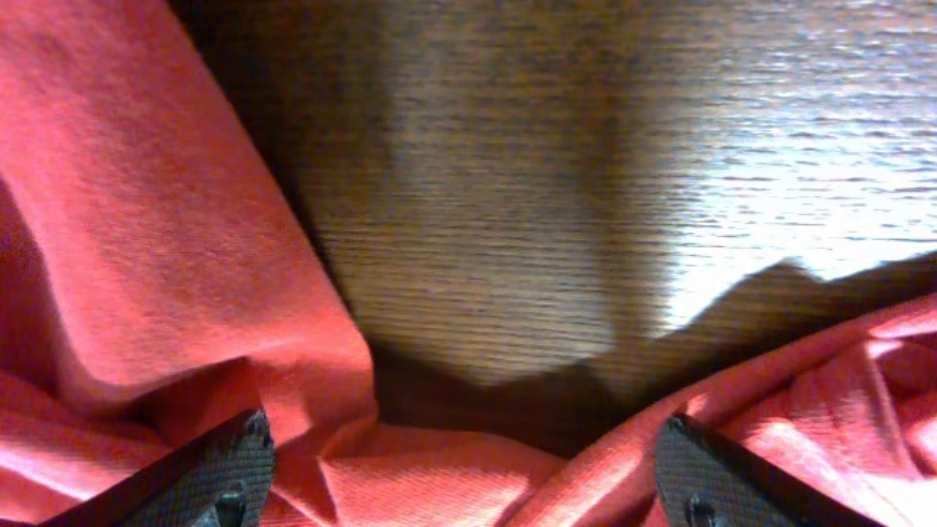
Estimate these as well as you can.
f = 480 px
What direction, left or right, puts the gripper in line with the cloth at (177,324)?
Easy: left.
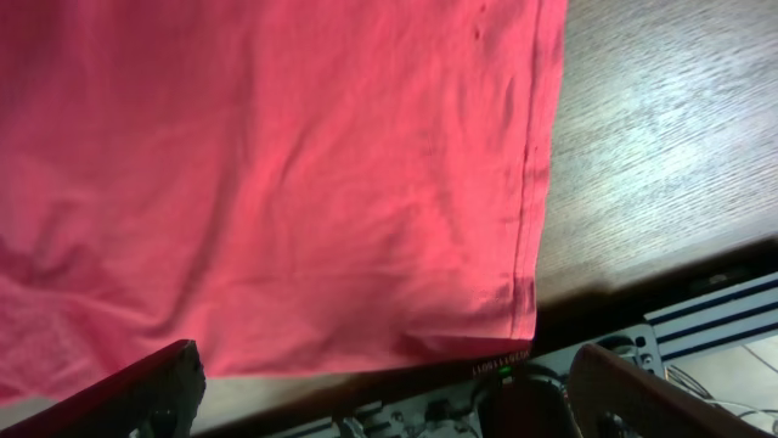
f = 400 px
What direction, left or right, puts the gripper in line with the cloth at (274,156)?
Easy: left.
